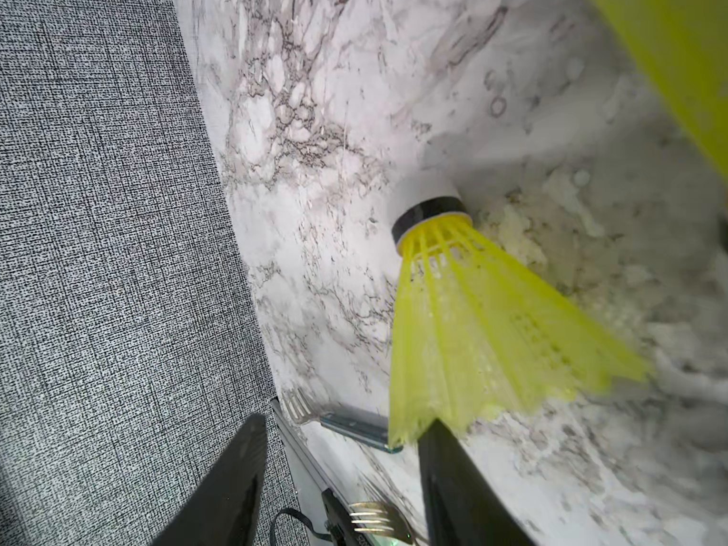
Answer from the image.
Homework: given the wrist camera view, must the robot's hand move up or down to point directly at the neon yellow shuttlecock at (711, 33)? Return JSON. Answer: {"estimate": "up"}
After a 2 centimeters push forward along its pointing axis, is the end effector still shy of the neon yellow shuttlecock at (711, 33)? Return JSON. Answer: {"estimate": false}
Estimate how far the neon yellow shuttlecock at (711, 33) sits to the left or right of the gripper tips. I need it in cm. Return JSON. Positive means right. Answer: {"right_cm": 6.8}
